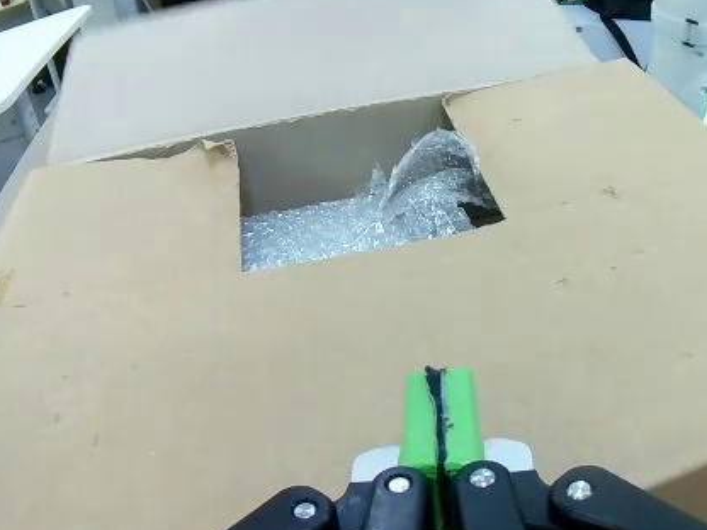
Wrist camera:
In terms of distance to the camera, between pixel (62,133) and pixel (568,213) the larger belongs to pixel (62,133).
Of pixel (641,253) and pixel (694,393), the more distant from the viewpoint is pixel (641,253).
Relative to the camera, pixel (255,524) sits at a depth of 9.3cm.
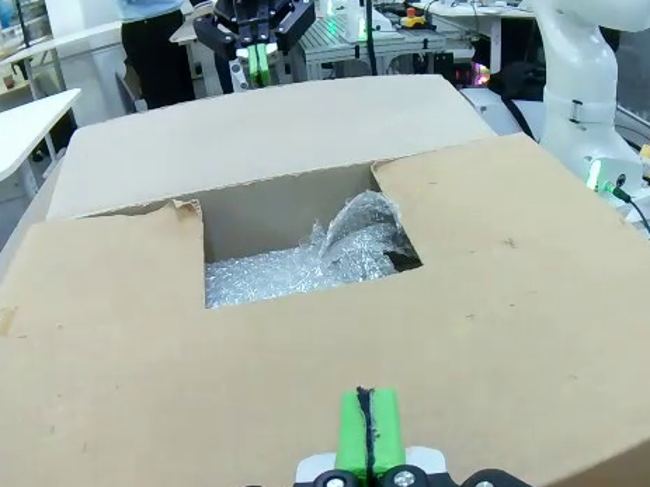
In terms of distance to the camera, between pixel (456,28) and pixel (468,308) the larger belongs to pixel (456,28).
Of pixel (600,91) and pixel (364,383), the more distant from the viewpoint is pixel (600,91).
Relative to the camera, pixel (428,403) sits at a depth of 16.1cm.
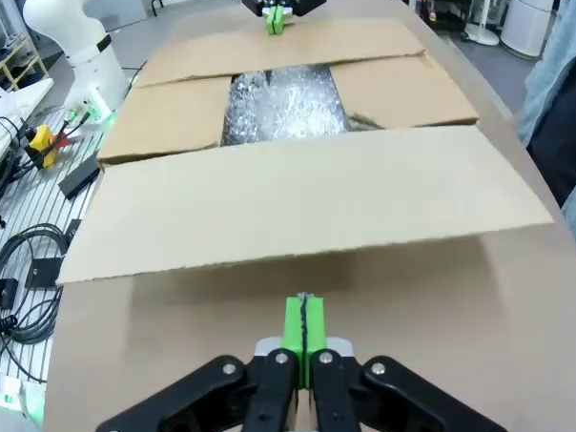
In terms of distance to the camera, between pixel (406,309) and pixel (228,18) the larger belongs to pixel (228,18).
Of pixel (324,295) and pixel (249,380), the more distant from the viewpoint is pixel (324,295).
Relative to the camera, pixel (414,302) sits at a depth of 28.4cm.
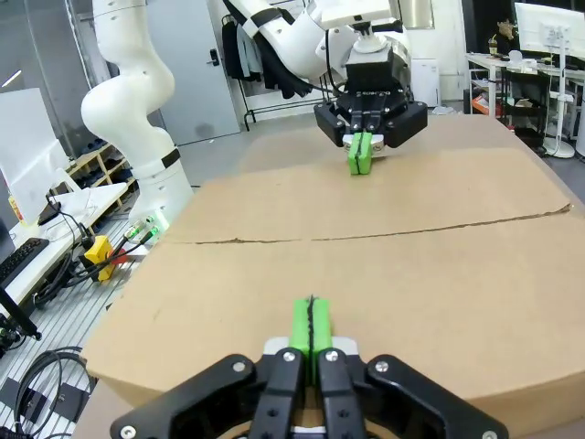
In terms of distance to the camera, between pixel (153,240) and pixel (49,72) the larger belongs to pixel (49,72).
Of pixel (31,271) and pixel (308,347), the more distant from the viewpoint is pixel (31,271).
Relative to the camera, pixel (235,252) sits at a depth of 21.7cm.
